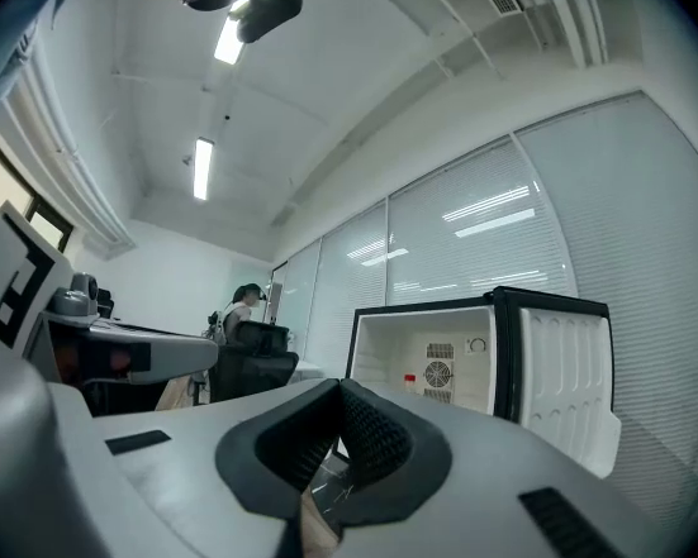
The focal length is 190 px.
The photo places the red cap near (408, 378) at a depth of 49 centimetres.
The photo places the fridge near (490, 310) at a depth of 34 centimetres.
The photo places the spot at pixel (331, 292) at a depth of 198 centimetres.
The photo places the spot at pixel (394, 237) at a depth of 148 centimetres.
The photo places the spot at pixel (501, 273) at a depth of 84 centimetres.
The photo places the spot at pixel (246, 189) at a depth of 301 centimetres.
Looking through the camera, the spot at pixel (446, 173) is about 122 centimetres away.
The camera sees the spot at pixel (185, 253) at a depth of 296 centimetres.
